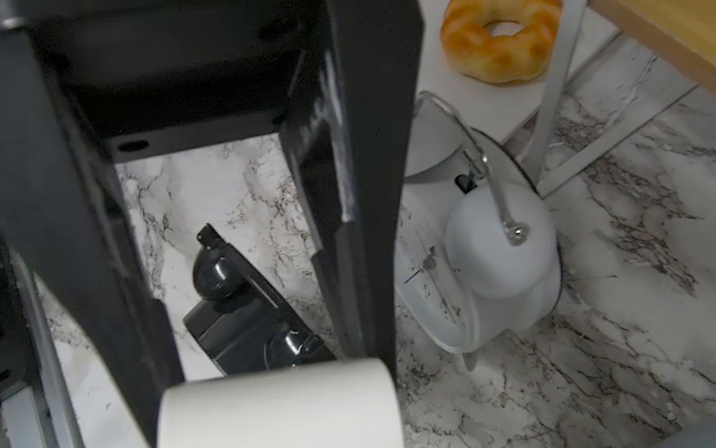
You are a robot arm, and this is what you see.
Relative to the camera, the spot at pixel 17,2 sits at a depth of 8.4 centimetres.
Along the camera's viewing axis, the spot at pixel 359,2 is 10.3 centimetres out.
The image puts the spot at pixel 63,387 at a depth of 35.6 centimetres.
